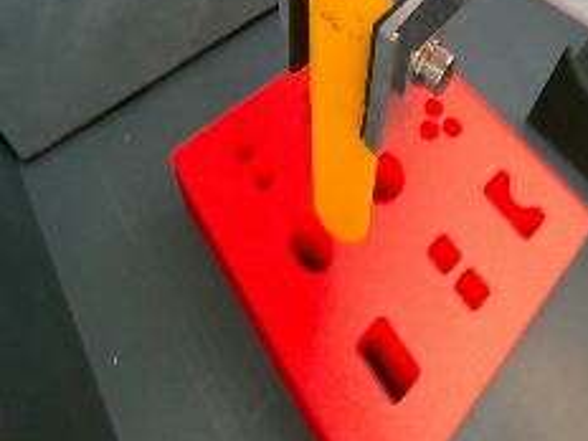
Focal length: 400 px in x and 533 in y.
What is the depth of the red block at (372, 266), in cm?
28.8
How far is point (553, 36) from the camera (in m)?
0.460
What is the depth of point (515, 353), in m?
0.298
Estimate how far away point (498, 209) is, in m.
0.314
